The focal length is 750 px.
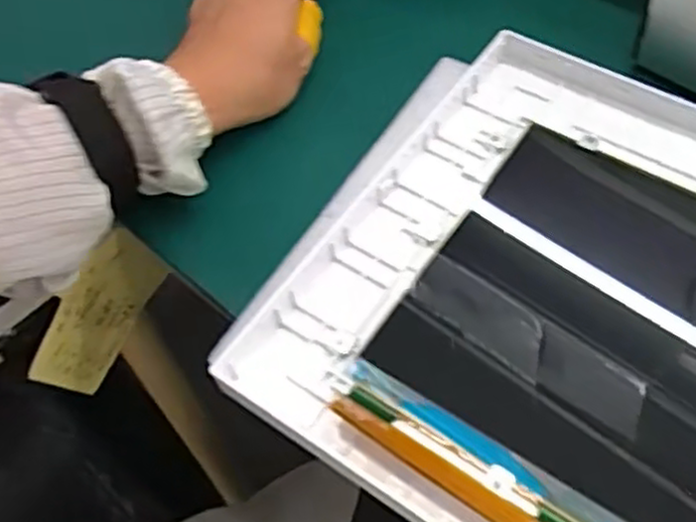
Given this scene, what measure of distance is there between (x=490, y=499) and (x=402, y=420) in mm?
47

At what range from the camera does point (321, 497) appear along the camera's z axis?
0.577 m

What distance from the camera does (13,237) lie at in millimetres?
330

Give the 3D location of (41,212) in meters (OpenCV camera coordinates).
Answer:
(-0.131, -0.023, 0.340)

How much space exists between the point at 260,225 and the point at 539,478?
0.607ft

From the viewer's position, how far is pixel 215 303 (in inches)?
15.01

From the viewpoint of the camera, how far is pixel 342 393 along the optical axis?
0.328 m

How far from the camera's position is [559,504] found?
293 mm

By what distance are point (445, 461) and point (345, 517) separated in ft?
0.904

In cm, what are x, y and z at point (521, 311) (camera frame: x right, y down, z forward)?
(23.5, 6.5, 99.3)

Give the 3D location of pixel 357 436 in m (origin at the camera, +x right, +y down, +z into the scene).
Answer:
(0.006, 0.070, 0.316)

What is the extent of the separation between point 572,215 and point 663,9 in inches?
25.72

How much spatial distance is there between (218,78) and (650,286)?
2.510ft

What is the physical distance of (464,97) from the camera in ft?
1.336

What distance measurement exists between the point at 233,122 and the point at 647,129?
23.0 centimetres

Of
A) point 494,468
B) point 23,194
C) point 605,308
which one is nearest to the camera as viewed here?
point 494,468

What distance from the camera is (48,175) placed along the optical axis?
34.5cm

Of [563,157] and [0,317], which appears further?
[563,157]

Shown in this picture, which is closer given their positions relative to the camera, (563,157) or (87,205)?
(87,205)

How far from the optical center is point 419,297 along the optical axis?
45.63 inches

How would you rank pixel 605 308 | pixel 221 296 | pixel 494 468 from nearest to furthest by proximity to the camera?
pixel 494 468 → pixel 221 296 → pixel 605 308

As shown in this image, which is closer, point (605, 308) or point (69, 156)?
point (69, 156)

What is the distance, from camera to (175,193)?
0.395 metres
